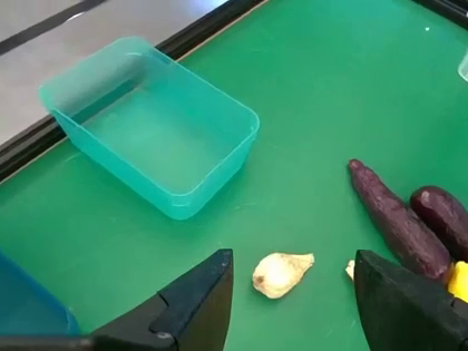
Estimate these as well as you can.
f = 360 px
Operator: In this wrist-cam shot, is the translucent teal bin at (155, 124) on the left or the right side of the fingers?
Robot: left
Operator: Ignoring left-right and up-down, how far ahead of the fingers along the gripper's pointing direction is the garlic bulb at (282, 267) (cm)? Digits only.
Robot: 18.3
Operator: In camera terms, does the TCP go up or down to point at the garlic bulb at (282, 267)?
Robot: down
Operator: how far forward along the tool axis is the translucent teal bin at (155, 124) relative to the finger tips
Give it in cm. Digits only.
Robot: 31.6
